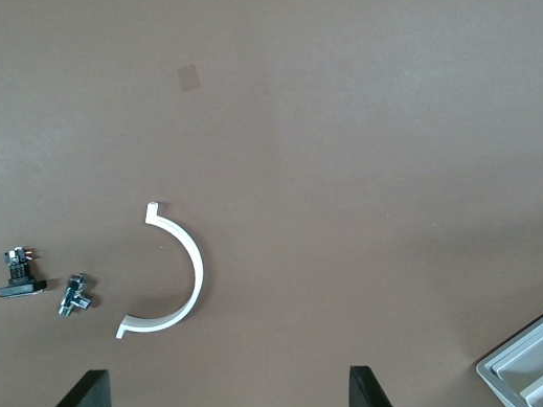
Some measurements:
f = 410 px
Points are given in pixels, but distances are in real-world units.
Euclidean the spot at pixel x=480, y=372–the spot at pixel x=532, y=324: 10.2 cm.
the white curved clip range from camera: 53.1 cm.
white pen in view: No.
